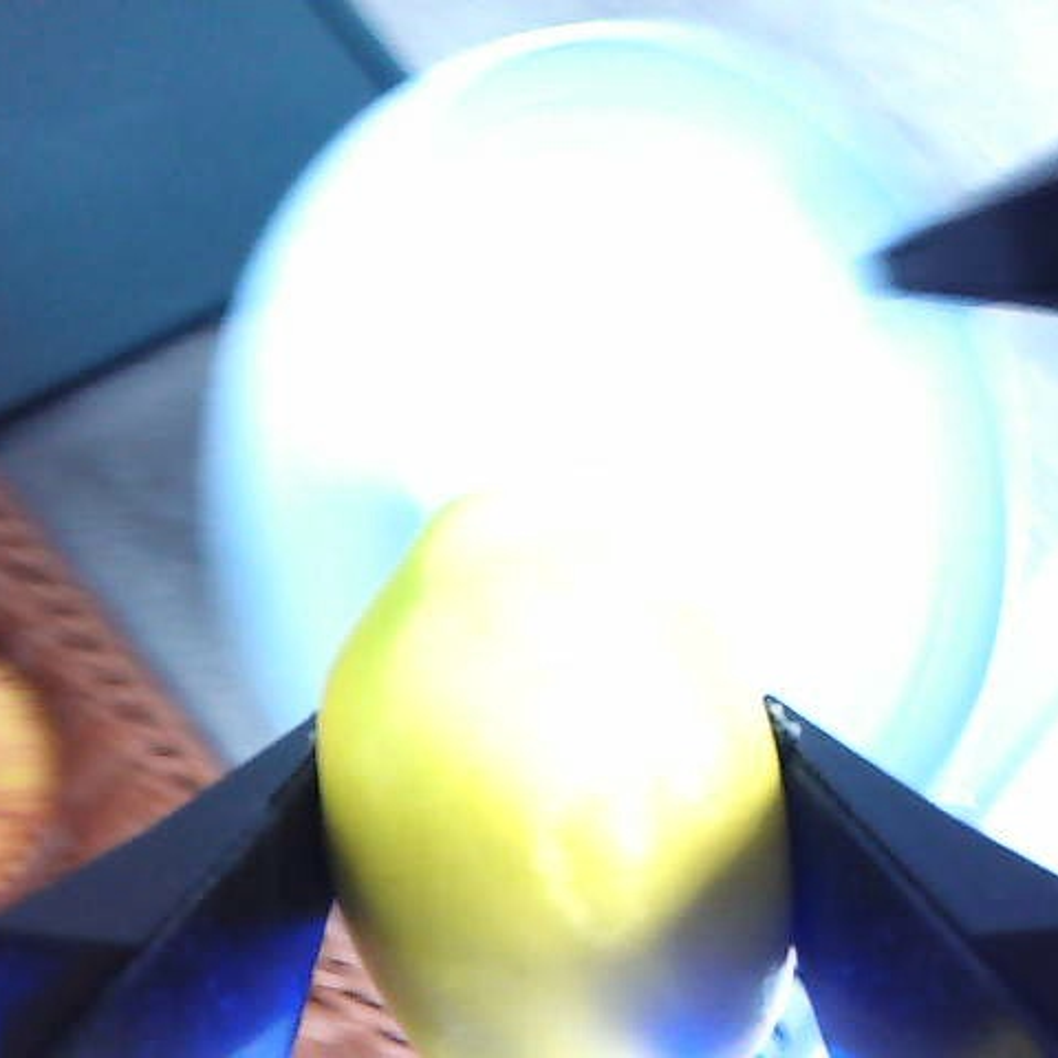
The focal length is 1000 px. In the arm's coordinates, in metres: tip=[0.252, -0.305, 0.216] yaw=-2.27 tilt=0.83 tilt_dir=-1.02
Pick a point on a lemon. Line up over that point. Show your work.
Lemon: pixel (549, 792)
Spot straight below the gripper: (553, 732)
Error right in the image ~ -0.013 m
Error up in the image ~ -0.014 m
Image right, in the arm's axes = (cos(yaw), sin(yaw)) = (cos(-2.27), sin(-2.27)) = (-0.644, -0.765)
Image up, in the arm's axes = (-sin(yaw), cos(yaw)) = (0.765, -0.644)
Move = error right * image right + error up * image up = -0.013 * (-0.644, -0.765) + (-0.014) * (0.765, -0.644) = (-0.002, 0.019) m
Goal = tip + move = (0.252, -0.305) + (-0.002, 0.019) = (0.250, -0.286) m
Distance to move = sqrt((-0.002)**2 + 0.019**2) = 0.019 m
Lined up before the move (within 0.02 m)? 0.019 < 0.02, so yes
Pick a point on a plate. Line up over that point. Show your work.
Plate: pixel (607, 355)
Spot straight below the gripper: (553, 732)
Error right in the image ~ 0.031 m
Error up in the image ~ 0.101 m
Image right, in the arm's axes = (cos(yaw), sin(yaw)) = (cos(-2.27), sin(-2.27)) = (-0.644, -0.765)
Image up, in the arm's axes = (-sin(yaw), cos(yaw)) = (0.765, -0.644)
Move = error right * image right + error up * image up = 0.031 * (-0.644, -0.765) + 0.101 * (0.765, -0.644) = (0.057, -0.089) m
Goal = tip + move = (0.252, -0.305) + (0.057, -0.089) = (0.309, -0.394) m
Distance to move = sqrt(0.057**2 + (-0.089)**2) = 0.106 m
Lined up before the move (within 0.02 m)? 0.106 >= 0.02, so no
